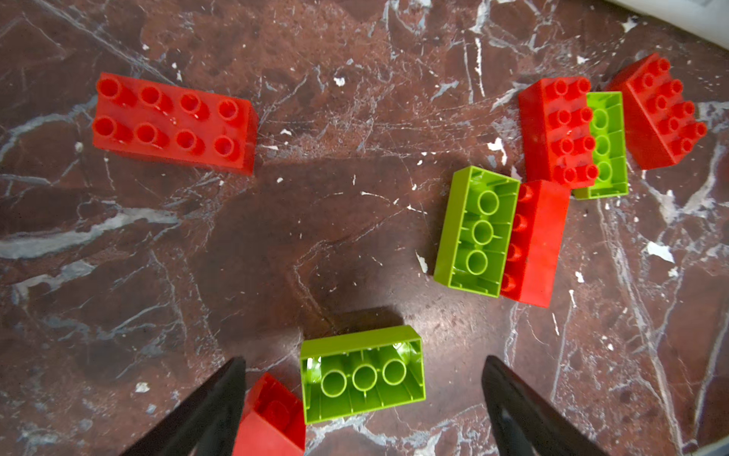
> To pan the camera from the red lego at (543, 201) toward the lime green lego at (363, 372), which way should it not turn, right or left?
right
> Which way, left or right in the camera's view, would the red lego at (543, 201) move if kicked on the side turned toward the lime green lego at (363, 372)?
right
